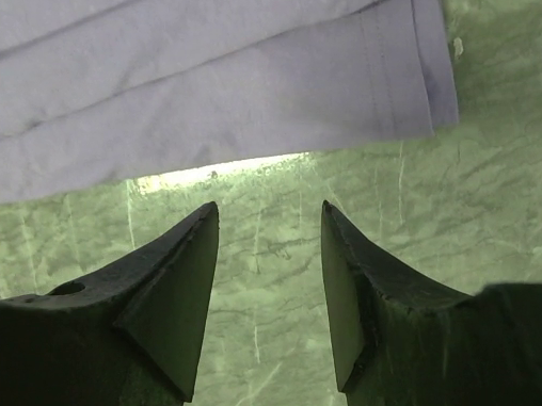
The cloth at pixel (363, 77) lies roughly 3.0 in from the fingertips.
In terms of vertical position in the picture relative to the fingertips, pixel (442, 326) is further down.
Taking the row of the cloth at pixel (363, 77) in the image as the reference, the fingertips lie below it.
